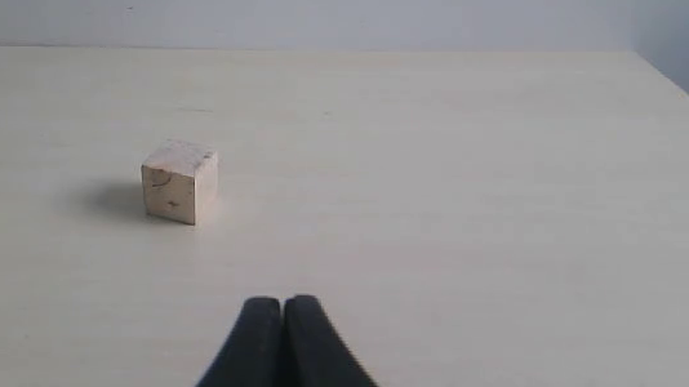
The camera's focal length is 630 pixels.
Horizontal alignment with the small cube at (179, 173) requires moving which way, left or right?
Left.
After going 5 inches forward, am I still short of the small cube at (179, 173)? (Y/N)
Y.
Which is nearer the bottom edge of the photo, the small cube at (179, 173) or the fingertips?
The fingertips.
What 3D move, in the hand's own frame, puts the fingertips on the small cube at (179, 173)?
2.4 inches left, 3.0 inches down, 11.4 inches forward.
